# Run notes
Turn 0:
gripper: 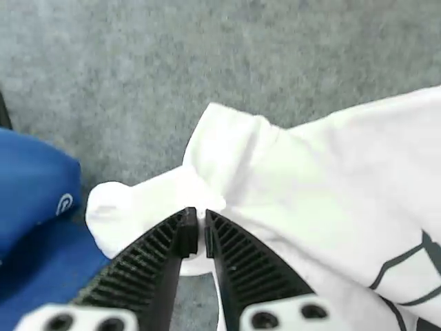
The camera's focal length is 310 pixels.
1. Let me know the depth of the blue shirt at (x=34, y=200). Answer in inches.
5.5 inches
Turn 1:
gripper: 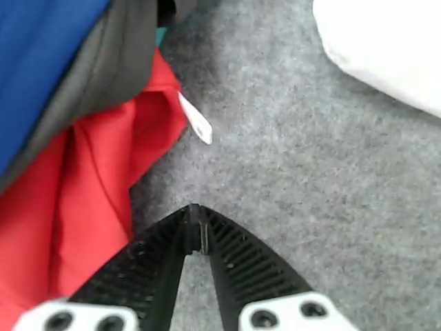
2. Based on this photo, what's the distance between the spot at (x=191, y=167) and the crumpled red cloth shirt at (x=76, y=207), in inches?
1.8 inches
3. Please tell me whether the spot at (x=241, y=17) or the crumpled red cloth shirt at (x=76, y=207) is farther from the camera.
the spot at (x=241, y=17)
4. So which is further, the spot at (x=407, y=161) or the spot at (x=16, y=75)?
the spot at (x=407, y=161)
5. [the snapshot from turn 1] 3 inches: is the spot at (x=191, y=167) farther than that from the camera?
yep
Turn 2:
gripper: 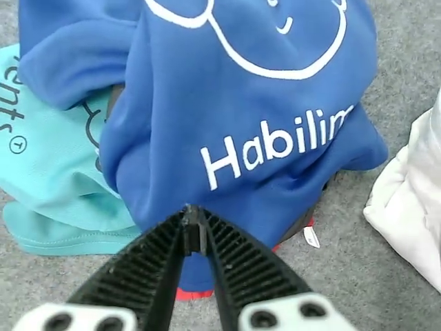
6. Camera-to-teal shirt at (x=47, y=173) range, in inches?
8.0 inches
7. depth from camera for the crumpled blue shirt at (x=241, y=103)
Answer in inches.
5.3 inches
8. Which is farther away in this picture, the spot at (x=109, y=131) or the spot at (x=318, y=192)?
the spot at (x=318, y=192)
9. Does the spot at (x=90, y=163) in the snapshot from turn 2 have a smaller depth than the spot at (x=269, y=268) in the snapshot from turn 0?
nope
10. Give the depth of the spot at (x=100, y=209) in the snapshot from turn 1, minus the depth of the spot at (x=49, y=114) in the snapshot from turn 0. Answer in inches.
-3.9 inches
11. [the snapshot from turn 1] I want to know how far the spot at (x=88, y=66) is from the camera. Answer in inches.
3.1 inches
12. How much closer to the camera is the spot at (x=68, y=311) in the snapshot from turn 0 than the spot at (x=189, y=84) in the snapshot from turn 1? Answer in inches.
2.3 inches
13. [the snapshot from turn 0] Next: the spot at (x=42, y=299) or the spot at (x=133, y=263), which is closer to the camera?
the spot at (x=133, y=263)
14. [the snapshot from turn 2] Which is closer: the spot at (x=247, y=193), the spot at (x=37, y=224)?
the spot at (x=247, y=193)
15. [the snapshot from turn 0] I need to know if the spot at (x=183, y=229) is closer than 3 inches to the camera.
nope
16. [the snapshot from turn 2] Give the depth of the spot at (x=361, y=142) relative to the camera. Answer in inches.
6.8 inches
